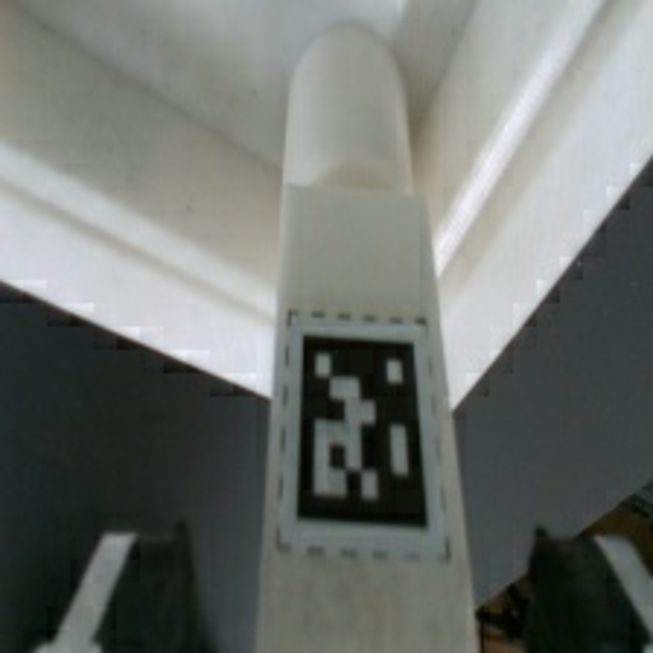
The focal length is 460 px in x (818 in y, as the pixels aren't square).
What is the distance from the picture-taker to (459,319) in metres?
0.127

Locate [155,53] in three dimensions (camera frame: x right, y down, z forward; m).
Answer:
(-0.045, -0.039, 0.119)

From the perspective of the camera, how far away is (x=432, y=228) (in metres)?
0.114

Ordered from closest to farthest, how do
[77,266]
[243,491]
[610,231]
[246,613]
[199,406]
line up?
[77,266] < [610,231] < [199,406] < [243,491] < [246,613]

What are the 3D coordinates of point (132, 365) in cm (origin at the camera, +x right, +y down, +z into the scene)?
(-8.1, 1.0, 18.9)

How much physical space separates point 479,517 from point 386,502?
20.1 centimetres

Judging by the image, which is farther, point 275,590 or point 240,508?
point 240,508

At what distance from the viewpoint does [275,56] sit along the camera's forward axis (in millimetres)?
121

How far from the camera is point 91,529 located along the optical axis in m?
0.264

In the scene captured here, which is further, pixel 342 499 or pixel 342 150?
pixel 342 150

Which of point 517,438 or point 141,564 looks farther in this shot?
point 517,438

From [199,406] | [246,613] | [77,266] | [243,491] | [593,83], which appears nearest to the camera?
[593,83]

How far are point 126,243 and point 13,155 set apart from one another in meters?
0.025

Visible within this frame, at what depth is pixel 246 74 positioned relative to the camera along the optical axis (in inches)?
4.84

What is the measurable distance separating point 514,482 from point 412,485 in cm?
18.2

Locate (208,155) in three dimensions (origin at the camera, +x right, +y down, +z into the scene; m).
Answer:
(-0.033, -0.025, 0.123)

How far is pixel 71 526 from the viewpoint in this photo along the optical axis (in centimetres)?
26.3

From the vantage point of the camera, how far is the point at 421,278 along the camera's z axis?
0.086 metres

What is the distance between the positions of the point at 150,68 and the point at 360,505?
0.089 metres

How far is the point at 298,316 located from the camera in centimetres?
8.1

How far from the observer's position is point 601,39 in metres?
0.088

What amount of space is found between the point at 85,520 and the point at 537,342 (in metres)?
0.239

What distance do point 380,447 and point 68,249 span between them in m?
0.085
